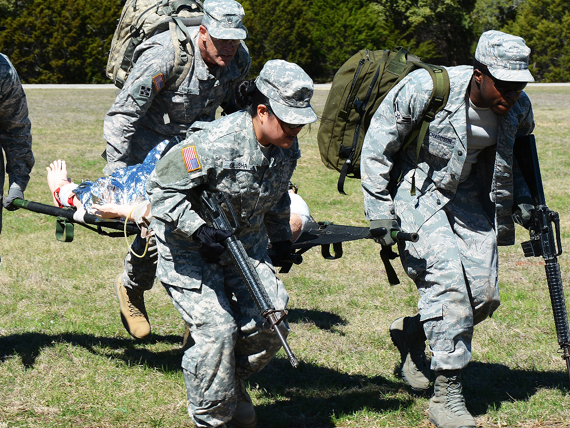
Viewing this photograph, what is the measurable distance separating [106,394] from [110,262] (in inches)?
271

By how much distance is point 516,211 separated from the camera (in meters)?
10.1

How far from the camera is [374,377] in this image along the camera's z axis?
1126cm

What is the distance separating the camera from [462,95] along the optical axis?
9.31m

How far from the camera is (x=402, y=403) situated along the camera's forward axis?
10298 mm

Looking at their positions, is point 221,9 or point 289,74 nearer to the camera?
point 289,74

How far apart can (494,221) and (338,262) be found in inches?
292

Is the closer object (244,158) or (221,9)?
(244,158)

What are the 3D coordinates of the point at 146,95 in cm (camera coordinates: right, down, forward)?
(-95, -81, 1087)

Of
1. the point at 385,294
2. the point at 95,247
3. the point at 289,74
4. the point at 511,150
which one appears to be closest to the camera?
the point at 289,74

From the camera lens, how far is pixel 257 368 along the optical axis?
8.97m

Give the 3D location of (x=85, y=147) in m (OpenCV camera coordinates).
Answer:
(-4.09, -1.36, 32.60)

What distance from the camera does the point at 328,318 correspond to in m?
13.7

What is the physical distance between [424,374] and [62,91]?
5090 cm

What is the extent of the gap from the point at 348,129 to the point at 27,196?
13.9 metres

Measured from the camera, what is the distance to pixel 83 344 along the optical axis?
12.3 m

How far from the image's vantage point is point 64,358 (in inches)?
457

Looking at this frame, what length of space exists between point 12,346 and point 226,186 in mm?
4315

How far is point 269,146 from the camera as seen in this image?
27.3ft

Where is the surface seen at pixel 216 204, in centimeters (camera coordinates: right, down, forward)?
(-36, -5, 828)

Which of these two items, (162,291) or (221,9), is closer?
(221,9)

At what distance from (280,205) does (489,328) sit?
440cm

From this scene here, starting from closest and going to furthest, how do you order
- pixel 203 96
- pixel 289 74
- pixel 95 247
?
pixel 289 74, pixel 203 96, pixel 95 247
